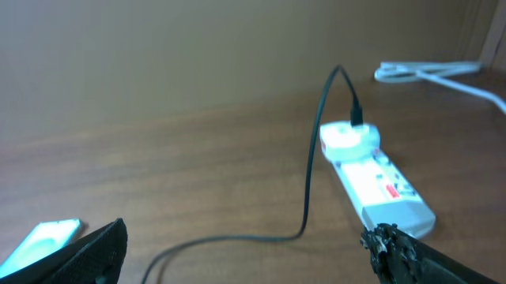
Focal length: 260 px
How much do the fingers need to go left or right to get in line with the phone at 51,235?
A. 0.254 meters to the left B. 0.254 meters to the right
A
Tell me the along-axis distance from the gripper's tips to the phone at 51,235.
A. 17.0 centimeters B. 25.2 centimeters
A
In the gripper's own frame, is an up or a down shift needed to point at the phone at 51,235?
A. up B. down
B
